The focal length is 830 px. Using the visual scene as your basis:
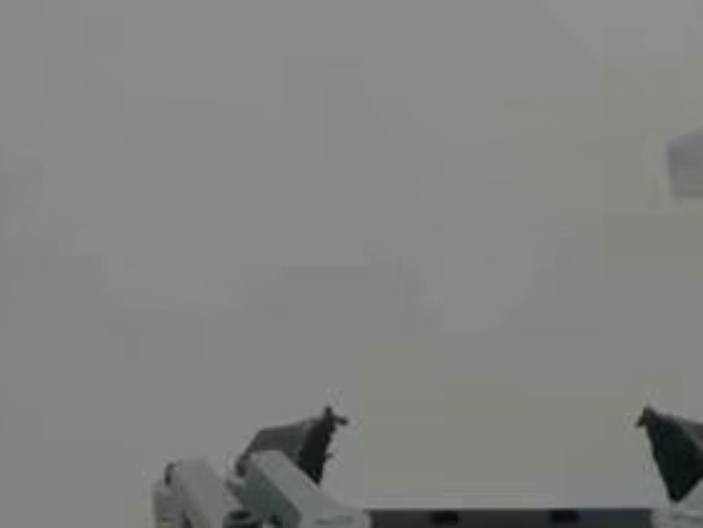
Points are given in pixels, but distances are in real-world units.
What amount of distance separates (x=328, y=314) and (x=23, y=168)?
0.801 feet

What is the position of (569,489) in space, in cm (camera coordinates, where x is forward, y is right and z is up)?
(61.8, 16.7, -17.1)

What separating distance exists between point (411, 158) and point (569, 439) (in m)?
0.245

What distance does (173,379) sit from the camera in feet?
2.073

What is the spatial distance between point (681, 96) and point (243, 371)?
397 millimetres

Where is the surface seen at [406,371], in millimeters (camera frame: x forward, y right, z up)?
(625, 43, -81)

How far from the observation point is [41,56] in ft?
2.039

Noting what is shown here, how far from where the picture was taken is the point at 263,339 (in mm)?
629

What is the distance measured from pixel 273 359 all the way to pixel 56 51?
27.5 centimetres

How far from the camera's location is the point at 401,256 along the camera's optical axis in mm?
623

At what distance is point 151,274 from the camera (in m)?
0.629

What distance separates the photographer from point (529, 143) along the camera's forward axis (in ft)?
2.034

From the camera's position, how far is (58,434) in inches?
24.97

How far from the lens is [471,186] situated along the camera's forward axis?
62.1 cm

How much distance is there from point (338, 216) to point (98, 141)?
7.19 inches

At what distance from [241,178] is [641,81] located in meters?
0.316

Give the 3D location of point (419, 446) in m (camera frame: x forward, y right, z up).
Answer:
(0.627, 0.053, -0.138)

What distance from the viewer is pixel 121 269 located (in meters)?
0.629
